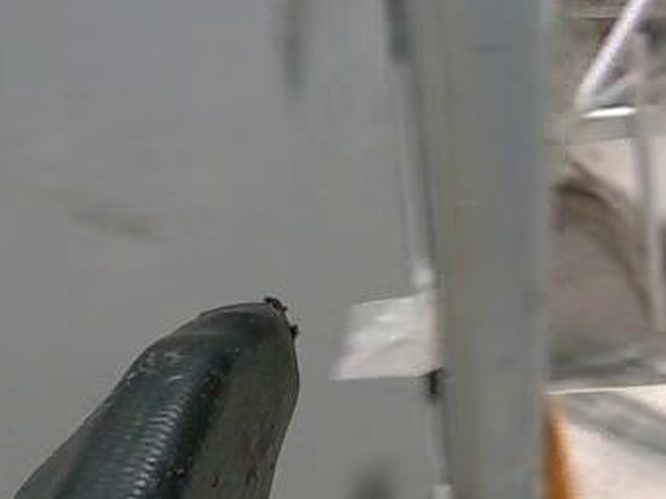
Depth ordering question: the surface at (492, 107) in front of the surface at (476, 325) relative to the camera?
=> Yes
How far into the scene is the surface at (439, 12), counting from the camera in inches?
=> Approx. 8.0 inches
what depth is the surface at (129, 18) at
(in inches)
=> Approx. 8.1 inches
